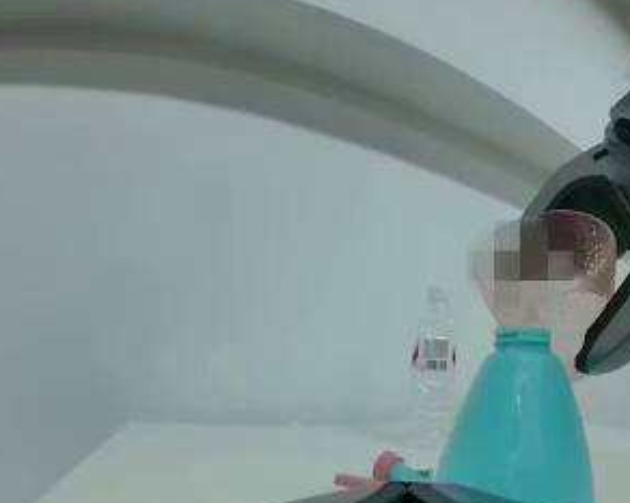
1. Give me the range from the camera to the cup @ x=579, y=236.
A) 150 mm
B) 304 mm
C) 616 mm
A)
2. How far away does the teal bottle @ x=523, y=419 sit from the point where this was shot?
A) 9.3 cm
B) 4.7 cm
A)
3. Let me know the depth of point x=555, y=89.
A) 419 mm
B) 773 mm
B)
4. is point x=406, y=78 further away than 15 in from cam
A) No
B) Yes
B)
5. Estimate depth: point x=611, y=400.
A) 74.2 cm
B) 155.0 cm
A)
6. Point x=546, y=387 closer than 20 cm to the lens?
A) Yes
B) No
A)
